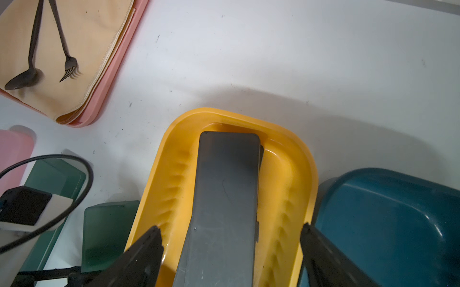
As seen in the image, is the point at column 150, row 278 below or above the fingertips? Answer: Below
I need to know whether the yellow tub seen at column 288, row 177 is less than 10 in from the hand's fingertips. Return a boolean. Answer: True
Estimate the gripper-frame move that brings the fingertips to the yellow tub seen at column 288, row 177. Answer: 2.8 in to the right, then 1.6 in down, then 4.0 in forward
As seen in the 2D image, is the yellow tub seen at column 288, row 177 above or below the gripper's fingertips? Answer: Above
